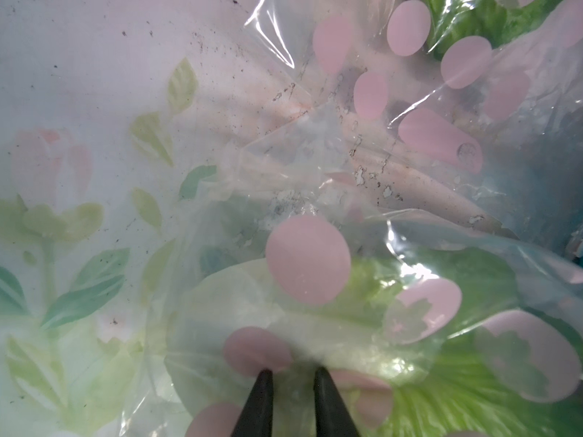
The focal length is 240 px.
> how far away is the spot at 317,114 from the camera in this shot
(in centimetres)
16.8 centimetres
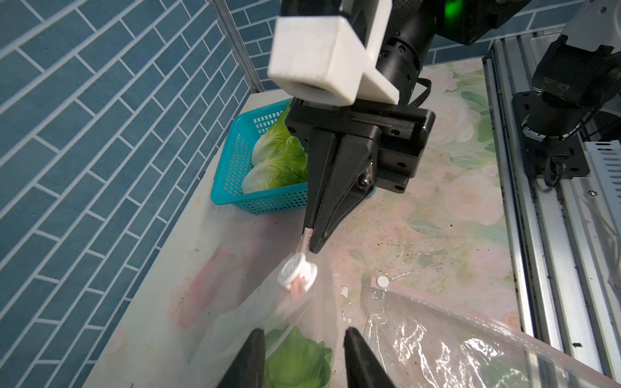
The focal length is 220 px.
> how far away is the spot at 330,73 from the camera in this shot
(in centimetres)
7.8 centimetres
